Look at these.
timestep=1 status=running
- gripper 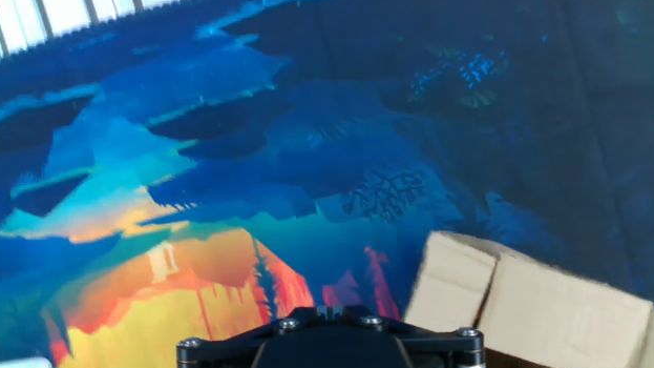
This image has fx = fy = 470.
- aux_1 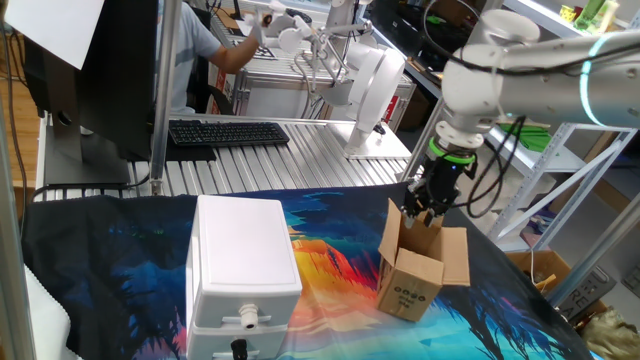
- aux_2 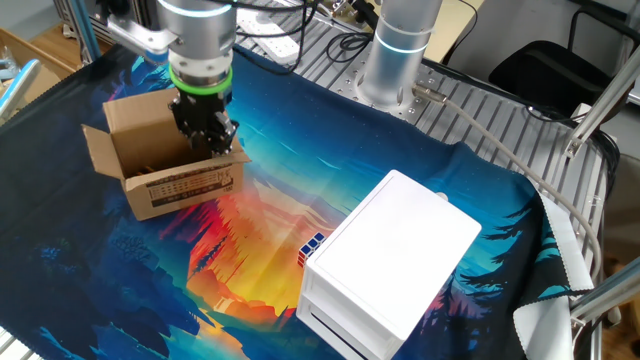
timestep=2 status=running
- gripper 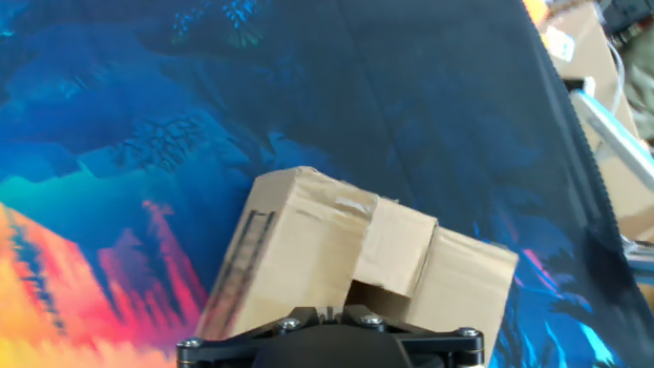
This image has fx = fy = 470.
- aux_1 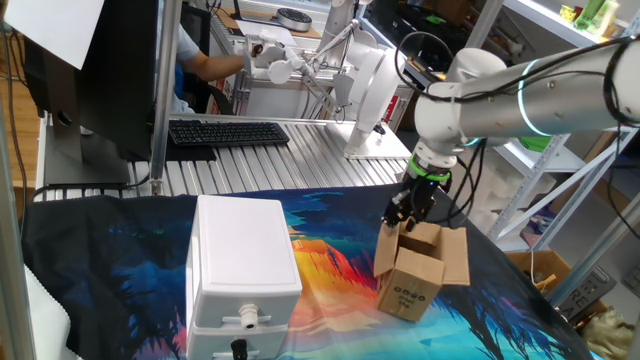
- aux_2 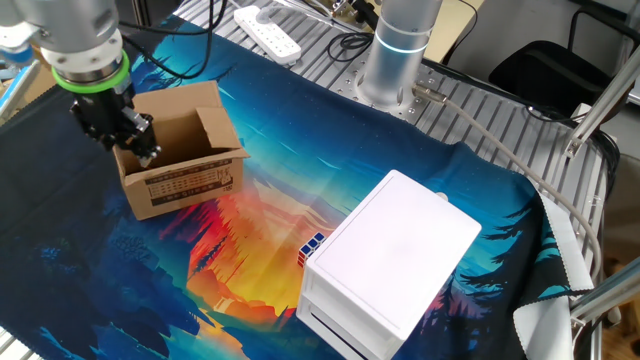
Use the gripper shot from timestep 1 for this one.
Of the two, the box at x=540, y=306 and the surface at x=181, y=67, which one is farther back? the surface at x=181, y=67
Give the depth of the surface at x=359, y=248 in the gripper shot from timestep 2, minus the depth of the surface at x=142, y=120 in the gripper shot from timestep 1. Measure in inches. -4.5 inches
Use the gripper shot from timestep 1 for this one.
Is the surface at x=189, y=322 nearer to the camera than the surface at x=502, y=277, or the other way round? the surface at x=502, y=277
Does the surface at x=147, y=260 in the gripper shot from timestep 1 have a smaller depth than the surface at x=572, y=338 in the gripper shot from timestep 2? yes
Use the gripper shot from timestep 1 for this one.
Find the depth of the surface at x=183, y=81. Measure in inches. 16.5 inches
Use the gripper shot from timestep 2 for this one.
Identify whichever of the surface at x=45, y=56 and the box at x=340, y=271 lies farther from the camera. the surface at x=45, y=56
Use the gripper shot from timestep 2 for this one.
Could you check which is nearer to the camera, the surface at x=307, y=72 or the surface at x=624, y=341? the surface at x=307, y=72
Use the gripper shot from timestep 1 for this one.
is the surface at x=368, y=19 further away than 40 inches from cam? no
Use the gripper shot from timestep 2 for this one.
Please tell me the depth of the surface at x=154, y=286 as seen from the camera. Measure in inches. 15.7 inches
